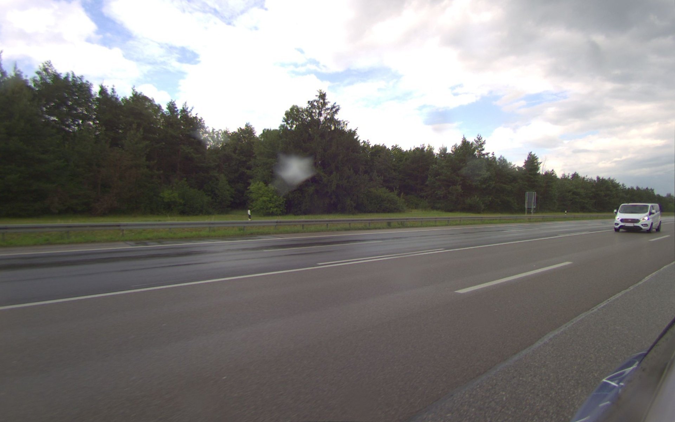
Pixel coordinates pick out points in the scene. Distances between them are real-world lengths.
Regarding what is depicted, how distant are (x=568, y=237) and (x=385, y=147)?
141ft

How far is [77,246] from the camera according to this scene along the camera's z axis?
12951 millimetres

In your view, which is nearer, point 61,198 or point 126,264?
point 126,264

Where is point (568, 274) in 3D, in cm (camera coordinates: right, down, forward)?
(527, 138, 807)

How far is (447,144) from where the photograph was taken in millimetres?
58873

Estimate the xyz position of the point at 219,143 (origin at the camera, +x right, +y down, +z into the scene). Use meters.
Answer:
(-18.44, -10.12, 54.17)

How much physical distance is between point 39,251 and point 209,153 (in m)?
36.3

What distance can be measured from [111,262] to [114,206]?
23274mm

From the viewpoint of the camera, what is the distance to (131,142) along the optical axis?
1218 inches

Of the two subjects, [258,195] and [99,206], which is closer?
[99,206]

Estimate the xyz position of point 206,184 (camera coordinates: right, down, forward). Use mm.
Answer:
(-14430, -2846, 38232)

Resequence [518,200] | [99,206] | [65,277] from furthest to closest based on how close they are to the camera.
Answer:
1. [518,200]
2. [99,206]
3. [65,277]

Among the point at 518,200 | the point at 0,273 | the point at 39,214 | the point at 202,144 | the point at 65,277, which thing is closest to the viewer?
the point at 65,277

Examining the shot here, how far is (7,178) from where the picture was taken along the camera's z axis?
2358cm

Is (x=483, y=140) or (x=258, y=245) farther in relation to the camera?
(x=483, y=140)

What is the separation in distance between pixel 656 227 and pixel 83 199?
139ft

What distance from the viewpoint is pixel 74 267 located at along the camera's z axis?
8.53 meters

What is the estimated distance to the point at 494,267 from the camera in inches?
352

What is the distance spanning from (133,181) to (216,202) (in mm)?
8046

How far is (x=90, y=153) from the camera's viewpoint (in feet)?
94.2

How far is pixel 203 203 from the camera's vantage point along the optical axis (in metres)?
34.0

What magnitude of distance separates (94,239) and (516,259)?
16233 millimetres

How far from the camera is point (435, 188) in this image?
2220 inches
